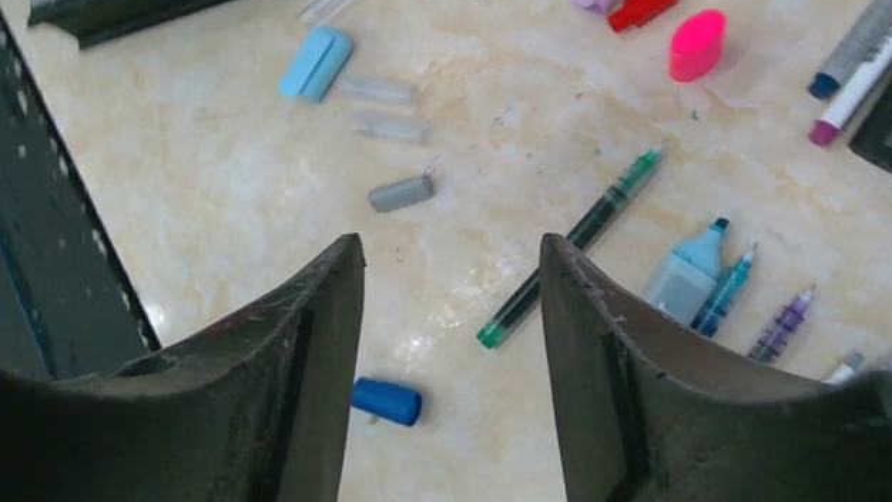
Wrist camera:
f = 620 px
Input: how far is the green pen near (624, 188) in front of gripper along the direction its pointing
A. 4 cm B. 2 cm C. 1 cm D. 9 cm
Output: D
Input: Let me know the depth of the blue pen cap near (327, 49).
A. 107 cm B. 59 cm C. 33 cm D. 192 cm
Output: C
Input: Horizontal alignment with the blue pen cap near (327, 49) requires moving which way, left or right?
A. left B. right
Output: A
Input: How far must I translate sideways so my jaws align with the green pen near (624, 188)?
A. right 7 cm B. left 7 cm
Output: A
